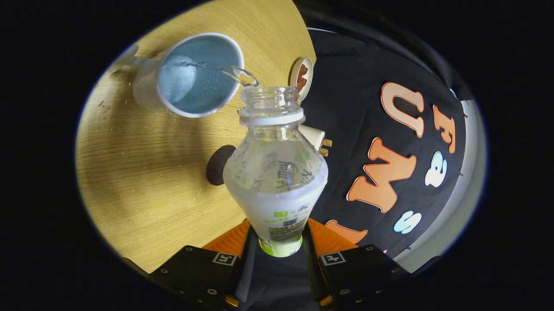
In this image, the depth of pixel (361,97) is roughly 56.5 cm.
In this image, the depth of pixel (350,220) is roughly 61.1 cm.
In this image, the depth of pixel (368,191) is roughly 57.7 cm.
